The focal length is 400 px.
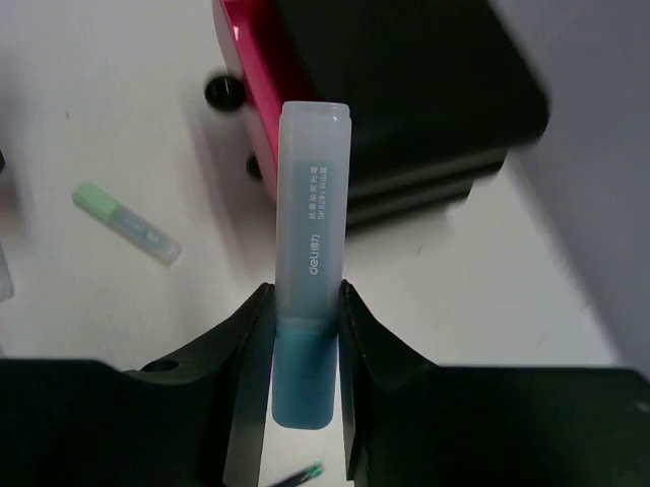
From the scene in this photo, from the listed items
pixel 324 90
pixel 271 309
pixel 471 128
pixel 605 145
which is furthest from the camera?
pixel 605 145

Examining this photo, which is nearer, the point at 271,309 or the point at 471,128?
the point at 271,309

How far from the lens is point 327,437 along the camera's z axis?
1.214 feet

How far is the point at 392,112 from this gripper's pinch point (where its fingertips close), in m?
0.176

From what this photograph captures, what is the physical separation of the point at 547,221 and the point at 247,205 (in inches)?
15.37

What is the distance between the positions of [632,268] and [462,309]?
0.195 m

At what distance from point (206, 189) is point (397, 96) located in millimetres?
234

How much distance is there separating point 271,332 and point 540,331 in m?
0.429

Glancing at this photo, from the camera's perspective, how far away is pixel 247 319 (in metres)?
0.105

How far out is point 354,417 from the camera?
0.069 meters

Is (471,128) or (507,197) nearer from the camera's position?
(471,128)

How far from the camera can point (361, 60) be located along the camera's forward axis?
0.284 meters

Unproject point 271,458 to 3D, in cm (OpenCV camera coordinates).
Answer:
(-4.8, 18.8, 35.5)

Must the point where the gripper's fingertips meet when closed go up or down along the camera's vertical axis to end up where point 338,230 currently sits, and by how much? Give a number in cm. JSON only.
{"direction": "up", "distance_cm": 2.3}

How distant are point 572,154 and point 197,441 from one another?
21.20 inches

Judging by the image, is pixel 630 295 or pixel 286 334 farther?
pixel 630 295

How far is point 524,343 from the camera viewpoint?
0.446 m

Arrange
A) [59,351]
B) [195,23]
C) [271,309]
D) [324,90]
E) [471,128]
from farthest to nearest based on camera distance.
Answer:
[195,23], [59,351], [471,128], [324,90], [271,309]

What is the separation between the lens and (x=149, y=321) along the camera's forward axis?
1.218 feet

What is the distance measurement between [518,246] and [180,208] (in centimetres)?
39.8

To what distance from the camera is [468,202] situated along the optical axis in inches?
19.40

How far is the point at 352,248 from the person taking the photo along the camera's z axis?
43.9 cm

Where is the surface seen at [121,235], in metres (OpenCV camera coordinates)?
(-0.201, -0.013, 0.390)

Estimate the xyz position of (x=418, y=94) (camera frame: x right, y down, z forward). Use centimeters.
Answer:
(6.7, -11.1, 28.4)

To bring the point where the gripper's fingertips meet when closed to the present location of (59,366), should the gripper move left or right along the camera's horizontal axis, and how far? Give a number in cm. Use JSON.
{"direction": "left", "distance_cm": 1.6}

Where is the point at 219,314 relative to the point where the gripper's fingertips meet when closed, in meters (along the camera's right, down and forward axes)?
(-0.096, 0.046, 0.237)

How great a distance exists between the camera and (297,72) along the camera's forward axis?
11.26 inches
